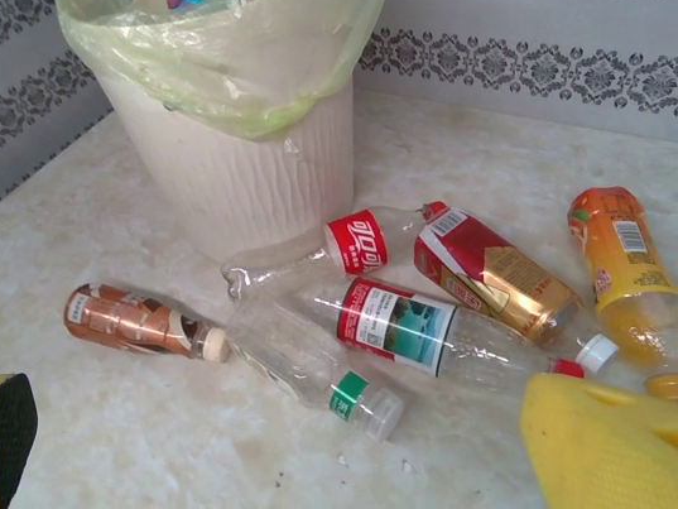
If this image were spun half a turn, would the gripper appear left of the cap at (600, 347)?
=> no
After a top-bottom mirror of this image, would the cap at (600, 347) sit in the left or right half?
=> right
